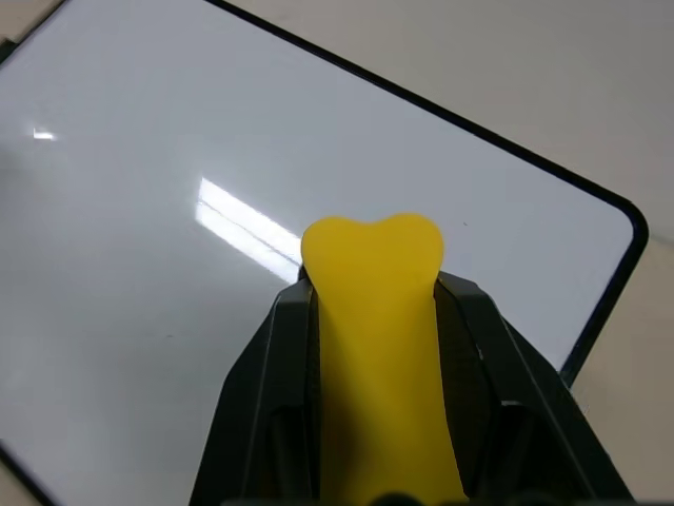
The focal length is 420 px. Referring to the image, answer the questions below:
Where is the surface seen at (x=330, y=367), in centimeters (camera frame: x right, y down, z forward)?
(0.0, 2.5, 9.2)

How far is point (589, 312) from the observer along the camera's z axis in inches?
5.15

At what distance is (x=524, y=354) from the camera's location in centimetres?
6.8

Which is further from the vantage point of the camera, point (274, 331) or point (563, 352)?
point (563, 352)

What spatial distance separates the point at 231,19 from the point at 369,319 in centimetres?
17.2

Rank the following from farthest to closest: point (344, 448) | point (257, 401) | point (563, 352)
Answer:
point (563, 352)
point (344, 448)
point (257, 401)

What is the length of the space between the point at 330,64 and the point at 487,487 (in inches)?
6.74

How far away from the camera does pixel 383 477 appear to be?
81 millimetres

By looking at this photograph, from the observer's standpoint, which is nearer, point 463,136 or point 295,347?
point 295,347

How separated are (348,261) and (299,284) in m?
0.012

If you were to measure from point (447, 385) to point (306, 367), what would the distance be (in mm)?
32

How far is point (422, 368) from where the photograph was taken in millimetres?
89

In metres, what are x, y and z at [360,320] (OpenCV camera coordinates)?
(0.006, 0.015, 0.093)

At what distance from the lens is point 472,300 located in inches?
3.18

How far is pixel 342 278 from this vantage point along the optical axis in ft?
0.315

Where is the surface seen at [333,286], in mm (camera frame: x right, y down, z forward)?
(0, 8, 96)

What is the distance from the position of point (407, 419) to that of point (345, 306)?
0.027 m

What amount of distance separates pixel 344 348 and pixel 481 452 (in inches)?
1.38

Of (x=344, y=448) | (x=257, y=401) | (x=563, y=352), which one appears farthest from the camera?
(x=563, y=352)

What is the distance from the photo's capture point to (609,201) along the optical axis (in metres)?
0.149

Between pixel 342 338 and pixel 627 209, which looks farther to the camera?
pixel 627 209

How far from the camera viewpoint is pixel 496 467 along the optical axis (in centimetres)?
6.6

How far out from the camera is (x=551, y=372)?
0.218ft
